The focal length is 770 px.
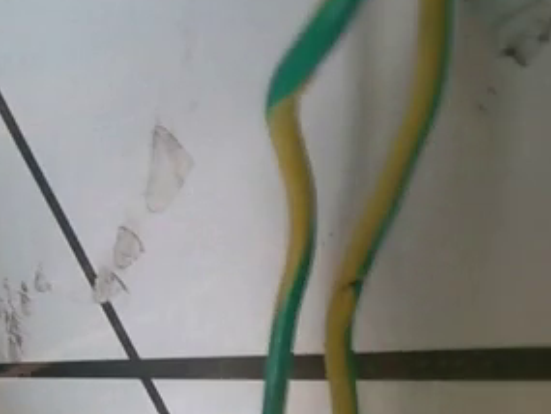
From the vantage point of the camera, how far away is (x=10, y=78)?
12.3 cm

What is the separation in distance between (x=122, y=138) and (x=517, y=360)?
0.06 metres

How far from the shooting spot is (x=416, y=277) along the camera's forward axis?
0.08 metres

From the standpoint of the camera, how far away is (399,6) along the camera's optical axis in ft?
0.22

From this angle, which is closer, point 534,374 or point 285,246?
point 534,374

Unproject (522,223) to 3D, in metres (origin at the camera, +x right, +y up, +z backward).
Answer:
(0.022, -0.001, -0.066)

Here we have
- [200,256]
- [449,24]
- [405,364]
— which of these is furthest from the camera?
[200,256]

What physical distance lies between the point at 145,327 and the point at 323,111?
6.2 cm

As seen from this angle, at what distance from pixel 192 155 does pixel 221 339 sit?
0.03 meters

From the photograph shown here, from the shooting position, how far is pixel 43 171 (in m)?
0.13

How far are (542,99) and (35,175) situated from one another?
9.3cm

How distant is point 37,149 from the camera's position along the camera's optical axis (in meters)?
0.13

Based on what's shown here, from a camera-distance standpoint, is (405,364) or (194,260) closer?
(405,364)

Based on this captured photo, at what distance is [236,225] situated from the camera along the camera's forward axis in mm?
97

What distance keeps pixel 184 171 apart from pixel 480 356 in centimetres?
4.5

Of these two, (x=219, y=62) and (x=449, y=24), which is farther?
(x=219, y=62)

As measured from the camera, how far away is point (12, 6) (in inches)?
4.47

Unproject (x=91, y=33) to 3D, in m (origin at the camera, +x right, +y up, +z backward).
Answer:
(-0.023, 0.022, -0.103)

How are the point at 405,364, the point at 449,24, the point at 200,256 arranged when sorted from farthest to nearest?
the point at 200,256 > the point at 405,364 > the point at 449,24

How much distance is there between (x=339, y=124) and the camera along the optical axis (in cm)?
7.7

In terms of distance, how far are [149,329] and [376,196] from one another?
2.41 inches

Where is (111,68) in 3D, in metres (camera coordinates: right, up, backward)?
(-0.020, 0.017, -0.103)

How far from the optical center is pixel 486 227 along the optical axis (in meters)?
0.07
